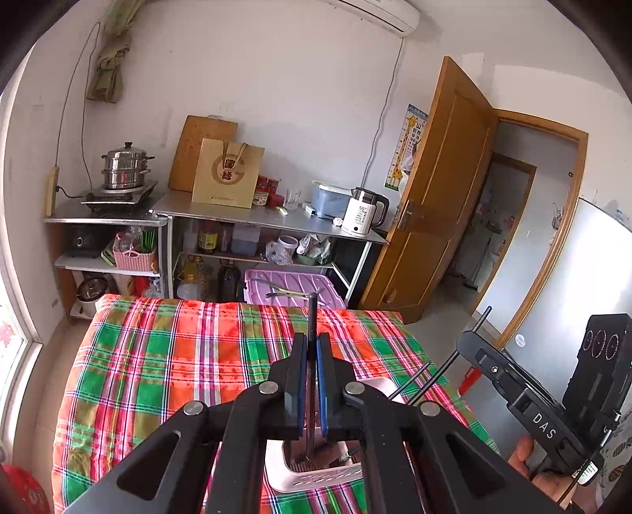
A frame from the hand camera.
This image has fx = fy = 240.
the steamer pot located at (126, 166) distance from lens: 31.1 inches
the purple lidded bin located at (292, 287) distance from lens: 54.4 inches
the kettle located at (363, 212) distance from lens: 46.0 inches
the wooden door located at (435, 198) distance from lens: 51.3 inches
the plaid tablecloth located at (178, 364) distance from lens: 13.7 inches
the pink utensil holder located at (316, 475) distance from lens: 7.5 inches
